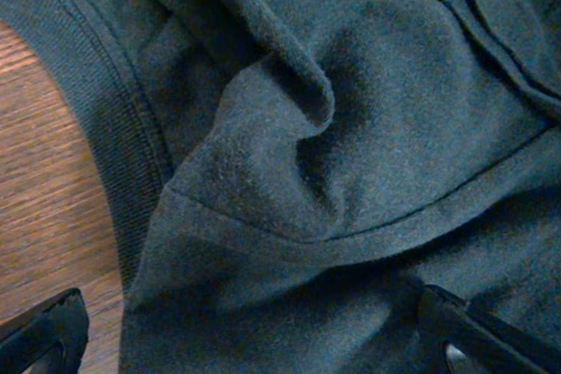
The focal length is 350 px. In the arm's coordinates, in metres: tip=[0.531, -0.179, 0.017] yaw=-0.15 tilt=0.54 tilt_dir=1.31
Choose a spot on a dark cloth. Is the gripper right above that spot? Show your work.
Dark cloth: at (342, 135)
Spot straight below the gripper: (249, 298)
Gap right in the image ≈ 0.026 m
Gap up in the image ≈ 0.048 m
Image right, in the arm's axes = (cos(yaw), sin(yaw)) = (cos(-0.15), sin(-0.15)) = (0.989, -0.149)
Image up, in the arm's axes = (-sin(yaw), cos(yaw)) = (0.149, 0.989)
Move = gap right × image right + gap up × image up = 0.026 × (0.989, -0.149) + 0.048 × (0.149, 0.989) = (0.033, 0.044) m
Goal = tip + move = (0.531, -0.179) + (0.033, 0.044) = (0.564, -0.135) m
Length of the move = √(0.033² + 0.044²) = 0.055 m
Lined up (within 0.02 m)? 0.055 ≥ 0.02, so no
